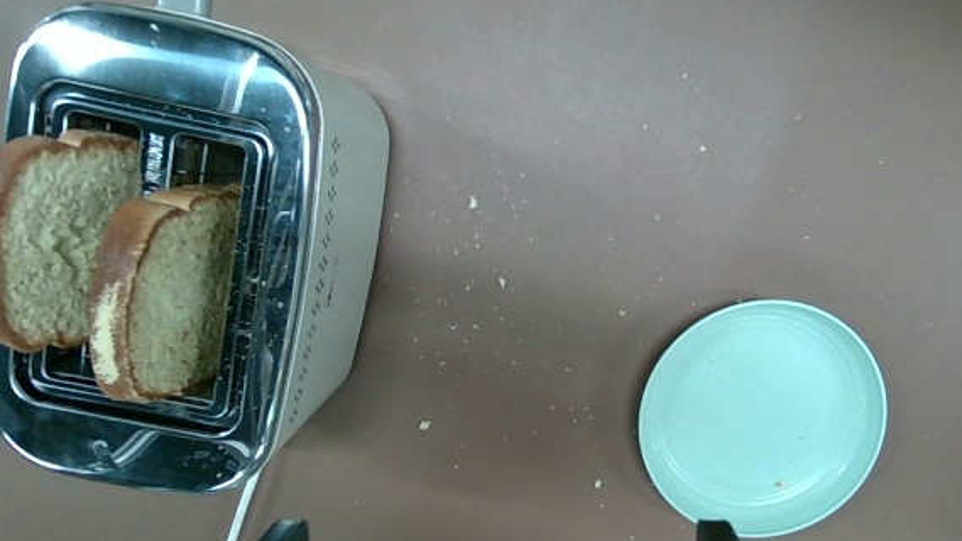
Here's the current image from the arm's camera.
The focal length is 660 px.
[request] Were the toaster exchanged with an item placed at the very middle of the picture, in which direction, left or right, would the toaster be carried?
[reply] right
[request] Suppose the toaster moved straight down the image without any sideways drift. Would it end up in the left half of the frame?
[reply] yes
